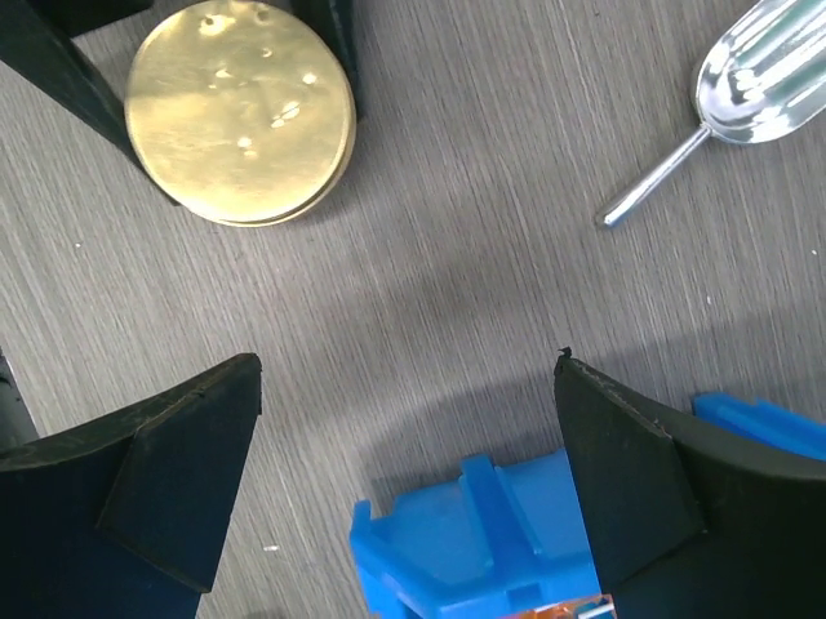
Align with the blue bin at x=491, y=543: left or right? Answer: Right.
